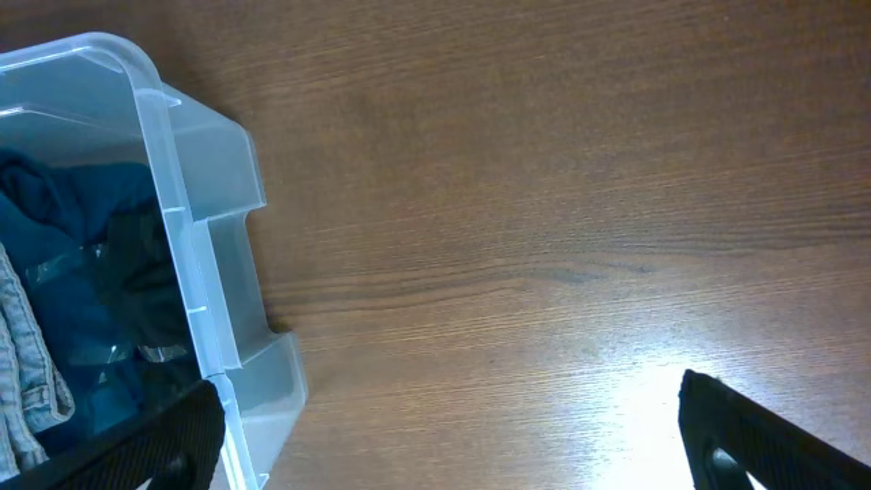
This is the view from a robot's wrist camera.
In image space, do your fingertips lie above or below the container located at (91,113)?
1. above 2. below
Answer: 2
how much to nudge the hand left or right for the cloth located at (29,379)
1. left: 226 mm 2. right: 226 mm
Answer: 1
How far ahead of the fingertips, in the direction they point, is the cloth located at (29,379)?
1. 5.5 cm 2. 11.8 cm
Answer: 2
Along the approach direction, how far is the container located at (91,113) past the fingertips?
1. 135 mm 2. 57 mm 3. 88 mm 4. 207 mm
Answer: 4
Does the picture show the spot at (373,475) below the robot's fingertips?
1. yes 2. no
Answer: 1
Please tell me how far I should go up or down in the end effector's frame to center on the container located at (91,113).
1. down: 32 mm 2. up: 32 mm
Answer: 2
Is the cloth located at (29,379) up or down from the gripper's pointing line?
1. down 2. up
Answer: 1
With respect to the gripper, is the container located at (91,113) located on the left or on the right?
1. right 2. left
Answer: 2
